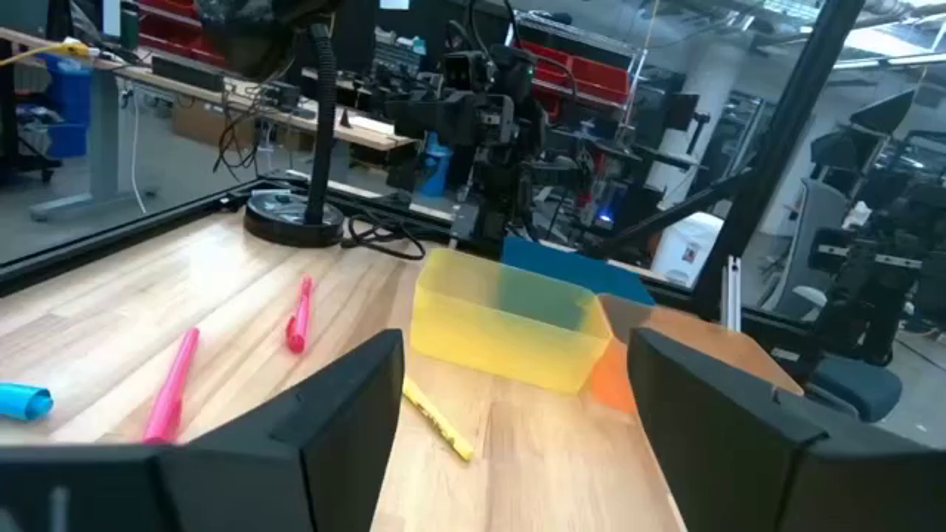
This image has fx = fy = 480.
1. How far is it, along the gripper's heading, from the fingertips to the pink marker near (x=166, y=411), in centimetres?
14.9 cm.
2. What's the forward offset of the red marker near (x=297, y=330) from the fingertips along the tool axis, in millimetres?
271 mm.
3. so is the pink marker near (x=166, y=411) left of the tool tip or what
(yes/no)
Yes.
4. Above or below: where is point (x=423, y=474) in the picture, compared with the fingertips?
Below.
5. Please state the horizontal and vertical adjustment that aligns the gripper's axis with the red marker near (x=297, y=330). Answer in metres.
Left: 0.165 m, down: 0.133 m.
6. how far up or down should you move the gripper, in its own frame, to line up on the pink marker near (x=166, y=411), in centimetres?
Down: 12.7 cm.
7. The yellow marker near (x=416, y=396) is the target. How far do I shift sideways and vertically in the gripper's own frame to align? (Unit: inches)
Left: 2.3 in, down: 6.5 in.
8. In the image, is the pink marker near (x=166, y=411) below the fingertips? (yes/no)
Yes.
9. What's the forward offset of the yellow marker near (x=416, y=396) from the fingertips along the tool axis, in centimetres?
22.3 cm.
